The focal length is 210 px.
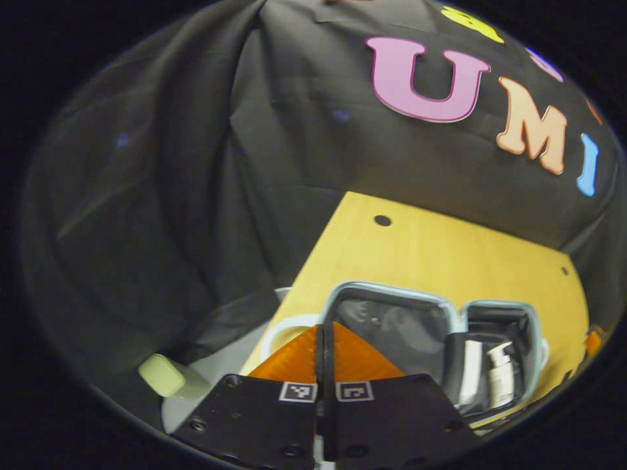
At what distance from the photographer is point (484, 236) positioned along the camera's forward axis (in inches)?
20.61

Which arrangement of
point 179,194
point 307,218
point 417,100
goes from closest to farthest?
1. point 417,100
2. point 179,194
3. point 307,218

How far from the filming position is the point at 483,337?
0.835ft

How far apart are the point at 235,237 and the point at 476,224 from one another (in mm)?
876

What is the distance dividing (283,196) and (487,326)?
0.746 m

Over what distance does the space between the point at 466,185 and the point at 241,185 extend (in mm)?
725

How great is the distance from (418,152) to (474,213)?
0.312 m

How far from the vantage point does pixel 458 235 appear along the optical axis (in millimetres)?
526

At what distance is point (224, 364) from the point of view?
722 millimetres

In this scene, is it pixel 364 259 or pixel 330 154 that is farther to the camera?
pixel 330 154

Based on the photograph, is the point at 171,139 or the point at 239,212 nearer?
the point at 171,139

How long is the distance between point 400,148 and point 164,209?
0.680 m

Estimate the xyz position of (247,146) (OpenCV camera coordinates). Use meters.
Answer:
(-0.209, -0.315, 0.581)

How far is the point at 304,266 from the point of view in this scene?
0.446 m

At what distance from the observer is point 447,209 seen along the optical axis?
58.9 centimetres

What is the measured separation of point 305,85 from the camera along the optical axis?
0.440m

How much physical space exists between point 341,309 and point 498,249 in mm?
568

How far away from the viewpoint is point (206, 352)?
74.3cm

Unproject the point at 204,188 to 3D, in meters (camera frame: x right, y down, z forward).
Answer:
(-0.329, -0.160, 0.557)

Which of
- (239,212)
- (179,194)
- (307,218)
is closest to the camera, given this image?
(179,194)

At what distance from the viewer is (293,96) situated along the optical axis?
47.4cm

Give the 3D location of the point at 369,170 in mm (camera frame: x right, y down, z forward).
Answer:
(172, -227, 601)

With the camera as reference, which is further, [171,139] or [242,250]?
[242,250]
